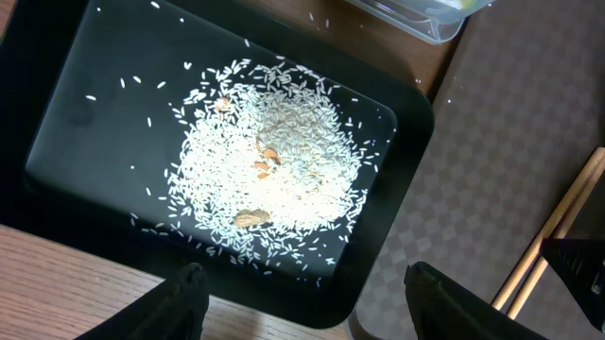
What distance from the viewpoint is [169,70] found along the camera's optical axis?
226 mm

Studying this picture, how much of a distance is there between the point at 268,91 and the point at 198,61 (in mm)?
56

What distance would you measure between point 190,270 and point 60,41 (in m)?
0.218

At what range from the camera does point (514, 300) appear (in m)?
0.285

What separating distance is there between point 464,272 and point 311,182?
16.4 cm

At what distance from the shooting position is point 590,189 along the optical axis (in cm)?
28.1

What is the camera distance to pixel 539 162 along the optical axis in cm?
27.4

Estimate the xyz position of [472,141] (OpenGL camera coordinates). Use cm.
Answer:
(14.4, 2.5, -26.3)

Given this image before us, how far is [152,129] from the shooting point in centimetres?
22.8

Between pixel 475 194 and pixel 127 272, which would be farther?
pixel 475 194

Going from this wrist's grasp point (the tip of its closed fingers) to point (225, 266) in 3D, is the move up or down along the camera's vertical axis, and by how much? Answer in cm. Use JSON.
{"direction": "down", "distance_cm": 4.3}

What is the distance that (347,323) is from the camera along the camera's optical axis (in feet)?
0.840

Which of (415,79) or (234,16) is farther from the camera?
(415,79)

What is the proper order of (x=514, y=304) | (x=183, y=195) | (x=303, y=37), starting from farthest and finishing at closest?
1. (x=514, y=304)
2. (x=183, y=195)
3. (x=303, y=37)

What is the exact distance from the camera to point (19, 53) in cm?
18.7

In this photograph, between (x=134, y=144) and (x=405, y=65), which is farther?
(x=405, y=65)

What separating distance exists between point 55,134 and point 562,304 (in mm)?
462

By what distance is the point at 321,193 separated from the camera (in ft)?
0.814

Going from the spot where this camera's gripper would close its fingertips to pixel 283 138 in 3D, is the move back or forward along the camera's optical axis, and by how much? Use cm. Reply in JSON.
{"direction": "forward", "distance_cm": 14.4}

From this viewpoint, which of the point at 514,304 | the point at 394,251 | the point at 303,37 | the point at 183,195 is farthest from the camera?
the point at 514,304

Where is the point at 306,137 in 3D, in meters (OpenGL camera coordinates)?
(0.001, 0.026, -0.242)

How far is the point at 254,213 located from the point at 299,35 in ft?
0.448

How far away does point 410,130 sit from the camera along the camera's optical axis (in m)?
0.244

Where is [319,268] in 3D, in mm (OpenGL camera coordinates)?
(12, -82, -257)

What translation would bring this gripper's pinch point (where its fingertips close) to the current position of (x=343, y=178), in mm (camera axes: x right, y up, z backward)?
(32, 27, -155)

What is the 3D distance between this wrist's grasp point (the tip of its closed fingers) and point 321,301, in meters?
0.170
